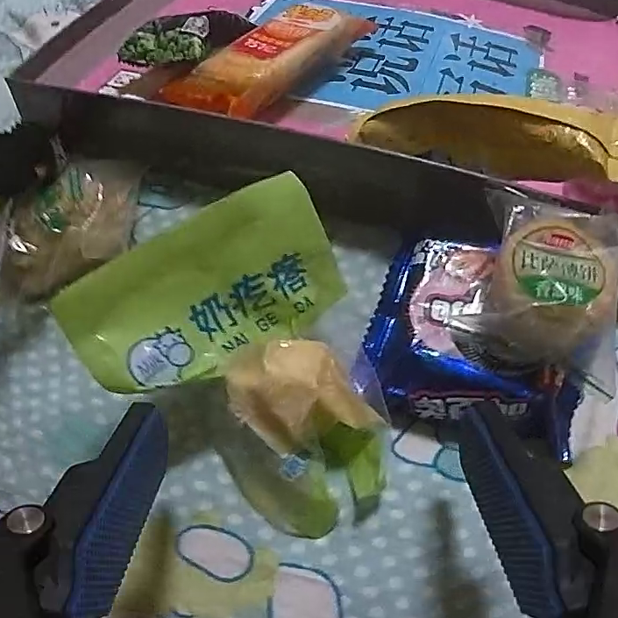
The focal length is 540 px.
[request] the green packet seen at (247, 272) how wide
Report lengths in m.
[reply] 0.037 meters
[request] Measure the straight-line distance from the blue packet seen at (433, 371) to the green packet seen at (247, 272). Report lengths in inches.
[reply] 2.3 inches
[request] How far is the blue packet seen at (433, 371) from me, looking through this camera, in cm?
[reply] 14.6 centimeters
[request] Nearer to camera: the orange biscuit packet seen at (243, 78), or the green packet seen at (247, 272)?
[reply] the green packet
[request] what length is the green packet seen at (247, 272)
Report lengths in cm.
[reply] 7.8 centimeters
